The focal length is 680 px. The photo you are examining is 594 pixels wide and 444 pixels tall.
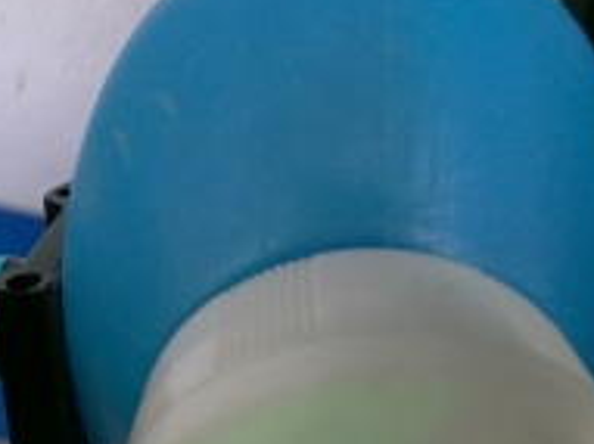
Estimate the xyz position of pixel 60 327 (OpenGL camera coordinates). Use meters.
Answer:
(-0.034, -0.015, -0.095)

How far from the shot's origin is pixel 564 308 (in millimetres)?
87

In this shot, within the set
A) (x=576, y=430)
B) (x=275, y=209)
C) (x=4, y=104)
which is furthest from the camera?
(x=4, y=104)

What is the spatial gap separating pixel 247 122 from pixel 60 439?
0.055m

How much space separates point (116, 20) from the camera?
0.304 m

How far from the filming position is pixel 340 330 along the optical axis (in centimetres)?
6.5

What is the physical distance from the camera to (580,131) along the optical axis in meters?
0.090

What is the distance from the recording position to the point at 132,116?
8.7 cm

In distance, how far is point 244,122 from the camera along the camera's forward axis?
8.2 centimetres

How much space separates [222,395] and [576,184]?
2.14 inches

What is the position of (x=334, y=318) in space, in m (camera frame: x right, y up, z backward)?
(0.003, -0.009, -0.067)

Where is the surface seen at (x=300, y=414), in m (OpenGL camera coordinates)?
(0.000, -0.016, -0.058)

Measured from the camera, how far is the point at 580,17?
46.3cm

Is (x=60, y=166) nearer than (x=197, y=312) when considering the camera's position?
No

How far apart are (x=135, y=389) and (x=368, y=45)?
0.170 ft

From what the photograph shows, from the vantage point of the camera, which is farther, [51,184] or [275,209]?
[51,184]

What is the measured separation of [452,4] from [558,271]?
3.6 centimetres

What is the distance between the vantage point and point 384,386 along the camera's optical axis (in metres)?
0.059

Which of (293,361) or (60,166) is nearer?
(293,361)

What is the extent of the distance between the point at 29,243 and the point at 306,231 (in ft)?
0.865

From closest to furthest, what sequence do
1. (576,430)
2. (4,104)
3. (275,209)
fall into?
(576,430) → (275,209) → (4,104)

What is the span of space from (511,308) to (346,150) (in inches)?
1.00

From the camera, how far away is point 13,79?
0.310 meters
